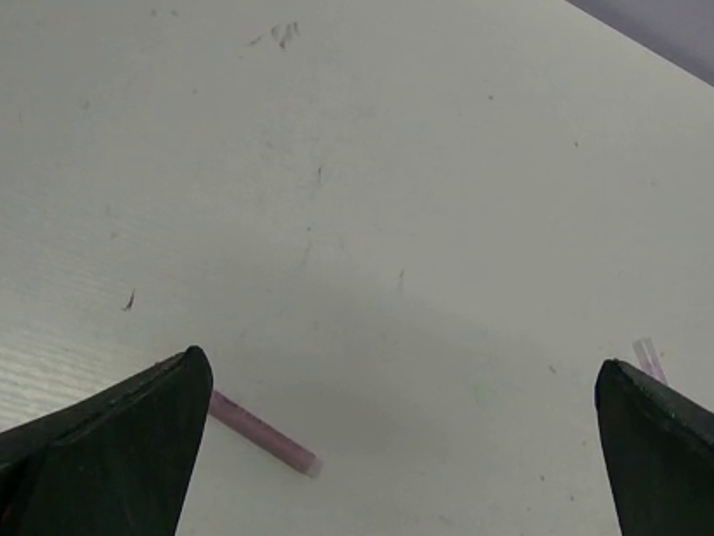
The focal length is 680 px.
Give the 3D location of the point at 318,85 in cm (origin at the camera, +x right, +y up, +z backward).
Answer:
(-2.6, 12.5, -47.5)

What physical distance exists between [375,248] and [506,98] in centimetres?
18.3

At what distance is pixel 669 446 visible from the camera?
0.099 metres

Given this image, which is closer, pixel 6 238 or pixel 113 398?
pixel 113 398

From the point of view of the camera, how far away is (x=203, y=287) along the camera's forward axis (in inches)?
15.86

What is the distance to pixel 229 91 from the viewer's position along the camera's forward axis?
0.451 metres

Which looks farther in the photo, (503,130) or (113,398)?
(503,130)

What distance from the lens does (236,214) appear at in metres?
0.425

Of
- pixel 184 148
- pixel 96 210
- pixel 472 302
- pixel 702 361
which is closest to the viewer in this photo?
pixel 96 210

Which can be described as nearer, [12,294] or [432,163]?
[12,294]

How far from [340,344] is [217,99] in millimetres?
174

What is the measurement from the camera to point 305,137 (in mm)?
459

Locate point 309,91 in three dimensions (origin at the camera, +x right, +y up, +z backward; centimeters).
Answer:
(-3.1, 12.0, -47.2)

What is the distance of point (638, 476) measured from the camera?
115 mm

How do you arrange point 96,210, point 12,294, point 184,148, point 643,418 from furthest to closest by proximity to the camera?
point 184,148 > point 96,210 > point 12,294 > point 643,418

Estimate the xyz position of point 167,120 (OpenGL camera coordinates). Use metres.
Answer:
(-0.114, 0.089, -0.430)

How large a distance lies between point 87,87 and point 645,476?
15.64 inches

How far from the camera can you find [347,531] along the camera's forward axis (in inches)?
15.12

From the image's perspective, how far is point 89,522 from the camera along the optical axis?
10.2 cm

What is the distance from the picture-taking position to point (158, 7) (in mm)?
453

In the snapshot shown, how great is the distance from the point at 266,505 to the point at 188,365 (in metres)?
0.260

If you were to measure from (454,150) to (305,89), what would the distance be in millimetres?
115

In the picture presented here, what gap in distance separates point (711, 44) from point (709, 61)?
22 millimetres
